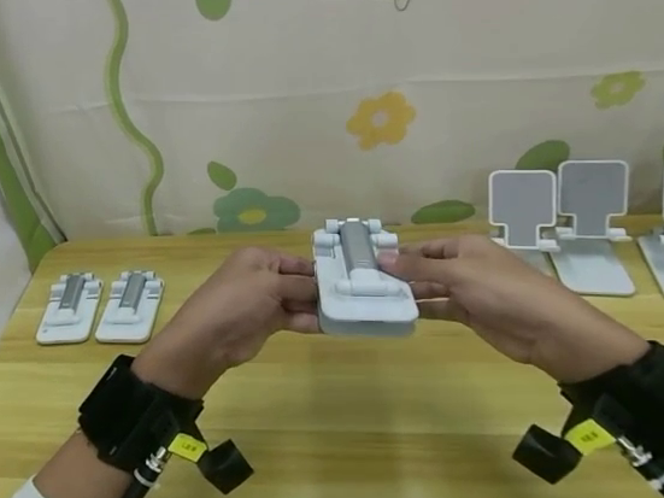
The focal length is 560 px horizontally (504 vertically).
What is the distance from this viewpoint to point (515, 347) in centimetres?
40.1

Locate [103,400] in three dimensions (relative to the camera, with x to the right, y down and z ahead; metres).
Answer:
(-0.149, 0.111, 0.360)

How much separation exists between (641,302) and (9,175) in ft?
2.438

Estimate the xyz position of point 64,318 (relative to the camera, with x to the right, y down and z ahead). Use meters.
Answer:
(-0.319, 0.097, 0.643)

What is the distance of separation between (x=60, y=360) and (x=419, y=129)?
1.679 feet

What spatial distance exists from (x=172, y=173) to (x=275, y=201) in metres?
0.144

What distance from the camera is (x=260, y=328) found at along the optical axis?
1.287ft

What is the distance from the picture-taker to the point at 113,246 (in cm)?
76.6

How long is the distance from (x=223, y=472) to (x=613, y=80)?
0.570m

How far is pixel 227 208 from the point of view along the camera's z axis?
757 millimetres

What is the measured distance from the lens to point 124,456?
13.92 inches

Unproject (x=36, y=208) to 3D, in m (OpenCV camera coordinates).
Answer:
(-0.419, -0.058, 0.735)

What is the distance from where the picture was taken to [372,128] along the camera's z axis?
26.58 inches

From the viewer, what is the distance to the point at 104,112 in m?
0.628

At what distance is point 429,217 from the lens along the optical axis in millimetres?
793

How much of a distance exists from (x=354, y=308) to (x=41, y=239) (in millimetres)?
545

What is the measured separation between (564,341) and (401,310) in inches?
3.73

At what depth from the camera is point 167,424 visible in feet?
1.197
